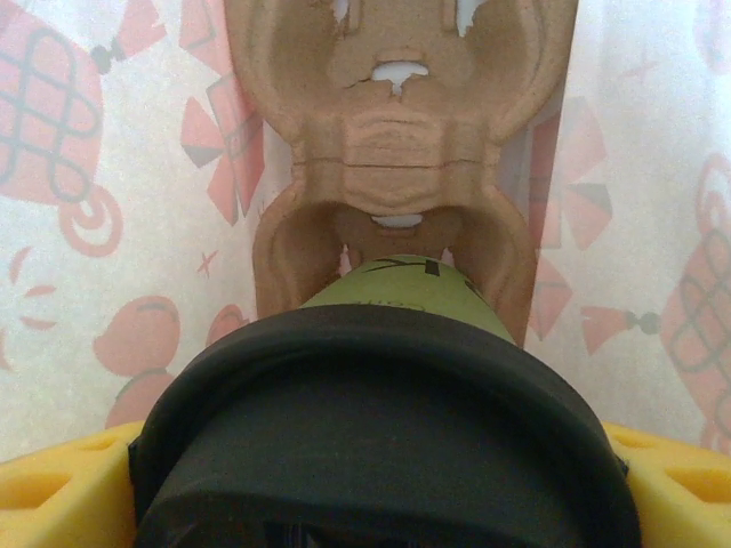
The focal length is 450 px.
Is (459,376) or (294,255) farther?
(294,255)

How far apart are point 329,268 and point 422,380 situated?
0.14 metres

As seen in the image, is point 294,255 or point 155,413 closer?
point 155,413

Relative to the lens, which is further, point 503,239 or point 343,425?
point 503,239

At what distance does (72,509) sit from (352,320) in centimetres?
4.7

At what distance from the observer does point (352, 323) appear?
65mm

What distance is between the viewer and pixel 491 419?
6.3 centimetres

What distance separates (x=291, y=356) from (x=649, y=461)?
2.31 inches

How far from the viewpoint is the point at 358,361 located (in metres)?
0.07

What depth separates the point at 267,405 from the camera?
0.06 meters

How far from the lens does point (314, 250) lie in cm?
19.7

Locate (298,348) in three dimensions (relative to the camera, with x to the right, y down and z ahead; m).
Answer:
(-0.009, 0.011, 0.065)

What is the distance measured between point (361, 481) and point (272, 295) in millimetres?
136

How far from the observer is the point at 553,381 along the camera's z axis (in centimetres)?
6.6

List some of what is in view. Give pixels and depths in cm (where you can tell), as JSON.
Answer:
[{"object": "black lid", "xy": [378, 445], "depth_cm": 5.6}, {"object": "brown pulp cup carrier", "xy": [400, 137]}, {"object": "takeout coffee", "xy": [400, 291]}]

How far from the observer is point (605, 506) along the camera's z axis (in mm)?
67

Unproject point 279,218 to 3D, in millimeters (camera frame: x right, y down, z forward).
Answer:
(-30, -21, 169)

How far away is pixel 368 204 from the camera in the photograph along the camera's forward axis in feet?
0.53
